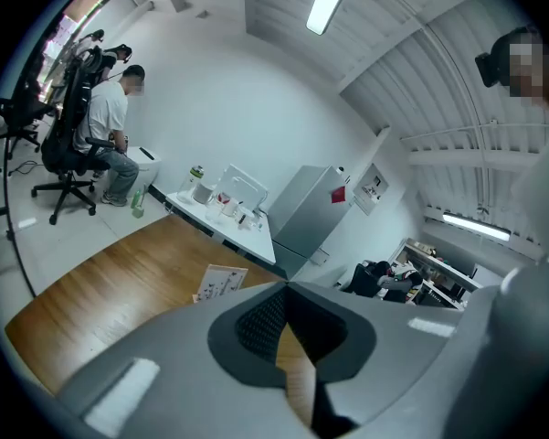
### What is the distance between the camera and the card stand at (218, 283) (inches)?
9.9

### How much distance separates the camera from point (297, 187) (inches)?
54.6

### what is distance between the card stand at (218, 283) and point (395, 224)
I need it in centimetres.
284.2

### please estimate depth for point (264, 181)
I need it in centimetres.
160.2

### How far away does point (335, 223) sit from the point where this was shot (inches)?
52.6

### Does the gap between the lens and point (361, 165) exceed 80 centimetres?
yes

